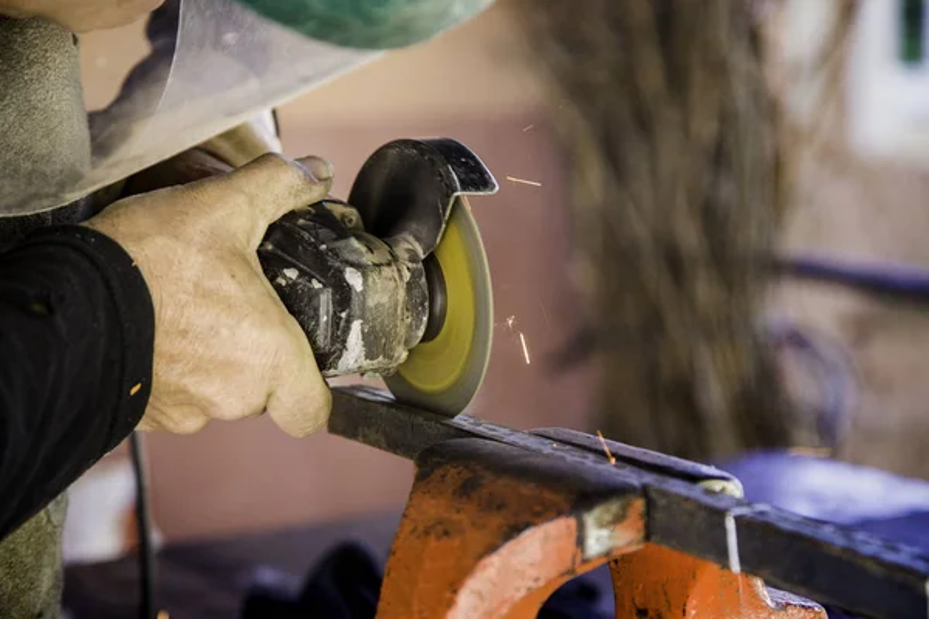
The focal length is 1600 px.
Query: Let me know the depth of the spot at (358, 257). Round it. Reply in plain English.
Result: Approximately 0.75m.
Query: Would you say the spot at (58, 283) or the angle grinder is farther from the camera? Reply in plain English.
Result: The angle grinder is further away.
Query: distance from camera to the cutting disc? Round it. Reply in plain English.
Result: It's 0.79m away.
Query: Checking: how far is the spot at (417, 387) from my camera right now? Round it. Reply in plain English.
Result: 0.81m from the camera.
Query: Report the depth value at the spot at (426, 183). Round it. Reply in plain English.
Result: 0.78m or so.
